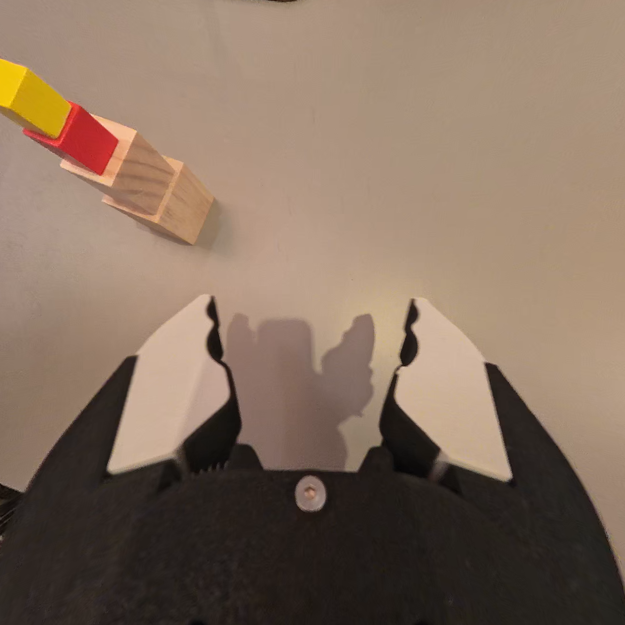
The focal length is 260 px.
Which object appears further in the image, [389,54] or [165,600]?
[389,54]

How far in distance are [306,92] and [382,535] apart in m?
0.318

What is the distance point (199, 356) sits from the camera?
8.5cm

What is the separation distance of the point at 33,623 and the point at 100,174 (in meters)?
0.196

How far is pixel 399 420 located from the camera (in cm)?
6.8

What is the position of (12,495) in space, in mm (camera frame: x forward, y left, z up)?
(306, 350, -214)

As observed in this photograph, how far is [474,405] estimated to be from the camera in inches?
2.80

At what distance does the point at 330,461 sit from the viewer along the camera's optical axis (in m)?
0.219

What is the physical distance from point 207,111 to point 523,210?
0.301 metres

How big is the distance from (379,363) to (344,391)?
3.8cm

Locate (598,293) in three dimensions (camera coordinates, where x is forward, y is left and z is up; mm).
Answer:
(207, -226, 15)

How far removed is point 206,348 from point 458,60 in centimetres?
32.3

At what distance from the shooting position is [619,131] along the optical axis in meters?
0.215

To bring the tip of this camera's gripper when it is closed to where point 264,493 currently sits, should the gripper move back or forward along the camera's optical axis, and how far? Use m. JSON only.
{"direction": "back", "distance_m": 0.095}

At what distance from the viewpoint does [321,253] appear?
0.233m

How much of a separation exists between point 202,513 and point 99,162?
0.197 meters

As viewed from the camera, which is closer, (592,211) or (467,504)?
(467,504)

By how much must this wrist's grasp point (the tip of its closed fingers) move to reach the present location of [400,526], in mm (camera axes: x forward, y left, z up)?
(-98, -15, -46)

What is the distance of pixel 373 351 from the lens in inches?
8.74

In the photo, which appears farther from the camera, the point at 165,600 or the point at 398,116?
the point at 398,116

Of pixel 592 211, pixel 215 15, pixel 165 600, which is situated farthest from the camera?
pixel 215 15

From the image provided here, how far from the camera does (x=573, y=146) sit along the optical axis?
0.218 meters

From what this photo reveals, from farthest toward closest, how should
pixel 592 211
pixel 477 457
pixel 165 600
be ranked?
pixel 592 211
pixel 477 457
pixel 165 600

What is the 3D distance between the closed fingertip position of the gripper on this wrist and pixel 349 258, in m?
0.100

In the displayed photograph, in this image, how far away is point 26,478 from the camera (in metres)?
0.244

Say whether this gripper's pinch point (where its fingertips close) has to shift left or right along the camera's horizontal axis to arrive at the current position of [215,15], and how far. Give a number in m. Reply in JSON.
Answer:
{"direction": "left", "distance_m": 0.097}

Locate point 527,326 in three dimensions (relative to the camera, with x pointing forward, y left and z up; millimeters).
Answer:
(211, -173, -11)
